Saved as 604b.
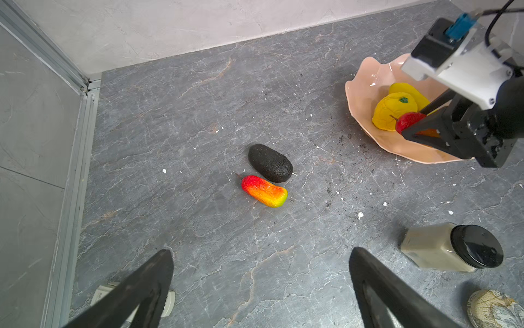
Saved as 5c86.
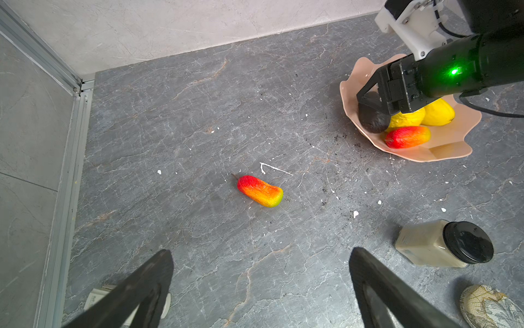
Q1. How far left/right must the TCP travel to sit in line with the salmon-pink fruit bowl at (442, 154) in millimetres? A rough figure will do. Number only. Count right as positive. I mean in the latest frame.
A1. 332

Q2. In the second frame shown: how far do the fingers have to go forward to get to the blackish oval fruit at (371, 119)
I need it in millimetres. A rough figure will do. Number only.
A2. 288

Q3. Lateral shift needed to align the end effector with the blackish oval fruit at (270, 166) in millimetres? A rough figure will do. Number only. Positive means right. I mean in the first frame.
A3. 19

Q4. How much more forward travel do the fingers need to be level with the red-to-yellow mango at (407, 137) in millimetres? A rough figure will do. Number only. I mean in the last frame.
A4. 248

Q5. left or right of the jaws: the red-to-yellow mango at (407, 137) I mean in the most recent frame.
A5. right

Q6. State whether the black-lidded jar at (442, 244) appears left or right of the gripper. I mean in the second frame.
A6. right

